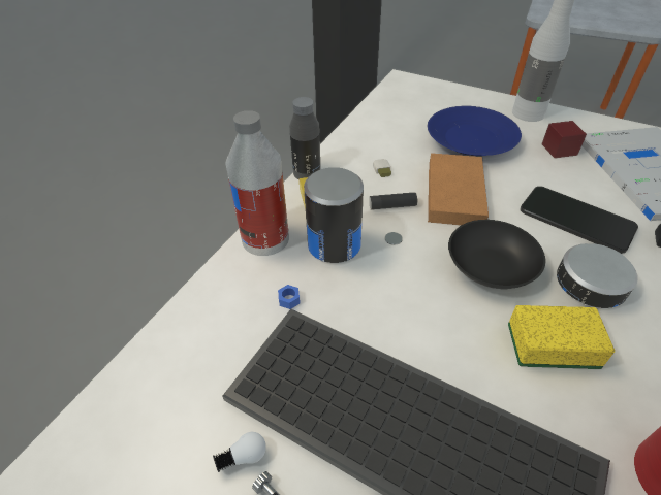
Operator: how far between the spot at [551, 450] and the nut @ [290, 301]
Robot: 314 millimeters
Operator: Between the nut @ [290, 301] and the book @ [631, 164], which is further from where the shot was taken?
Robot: the book
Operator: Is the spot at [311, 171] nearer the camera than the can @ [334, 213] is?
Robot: no
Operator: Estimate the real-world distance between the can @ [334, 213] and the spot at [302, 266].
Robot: 102 millimeters
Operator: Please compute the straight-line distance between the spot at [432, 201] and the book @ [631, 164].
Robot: 353 millimeters
